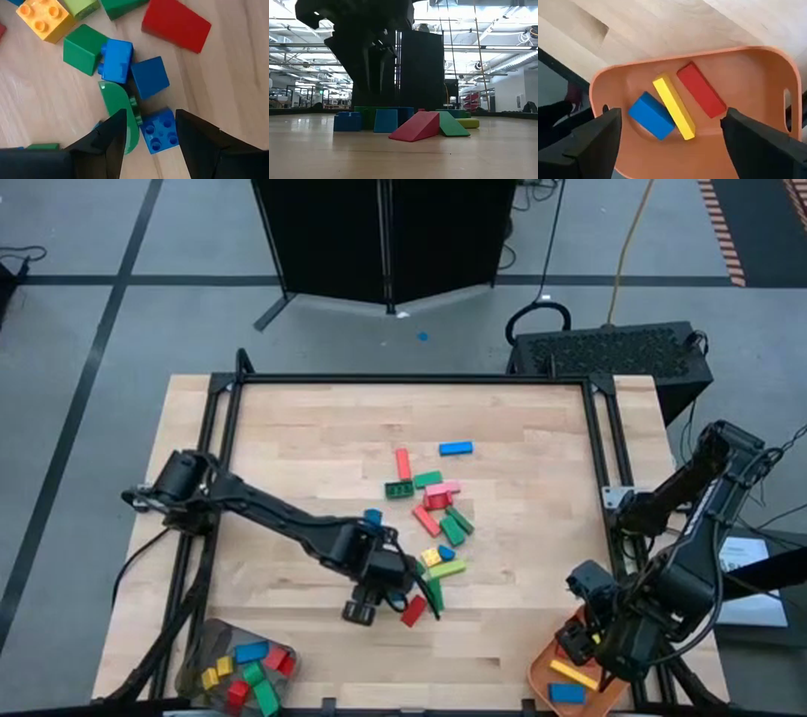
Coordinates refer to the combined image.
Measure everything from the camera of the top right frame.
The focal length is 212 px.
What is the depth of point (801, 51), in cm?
24.2
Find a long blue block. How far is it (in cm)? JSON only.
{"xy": [651, 115], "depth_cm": 27.8}
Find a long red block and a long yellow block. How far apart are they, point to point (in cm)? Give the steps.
Long red block: at (700, 89), depth: about 26.8 cm
Long yellow block: at (673, 106), depth: about 27.1 cm
Difference across the image: about 4.1 cm
Depth difference = 27.1 - 26.8 = 0.3 cm
Distance = sqrt(difference across the image^2 + depth difference^2) = sqrt(4.1^2 + 0.3^2) = 4.1 cm
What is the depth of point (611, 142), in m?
0.09
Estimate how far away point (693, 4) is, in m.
0.25
